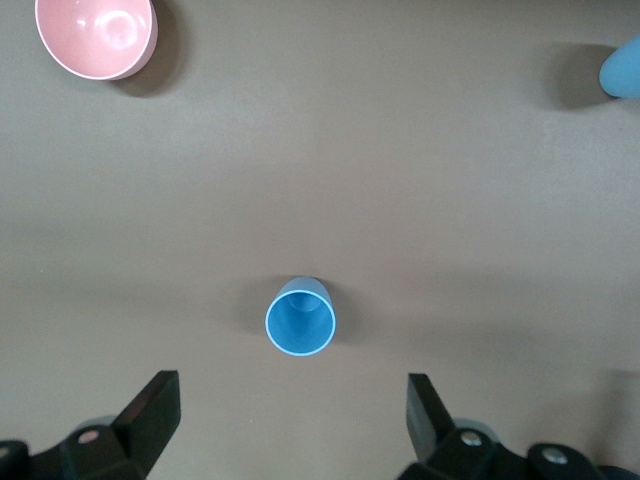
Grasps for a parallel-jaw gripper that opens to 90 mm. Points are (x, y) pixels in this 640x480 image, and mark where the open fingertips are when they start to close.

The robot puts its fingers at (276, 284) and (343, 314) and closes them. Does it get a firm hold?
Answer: Yes

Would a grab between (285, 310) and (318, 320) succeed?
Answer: No

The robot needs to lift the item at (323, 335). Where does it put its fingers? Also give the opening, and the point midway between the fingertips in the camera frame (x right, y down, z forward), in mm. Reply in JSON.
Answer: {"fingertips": [[276, 286], [339, 304]], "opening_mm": 90, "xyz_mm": [-20, 74, 530]}

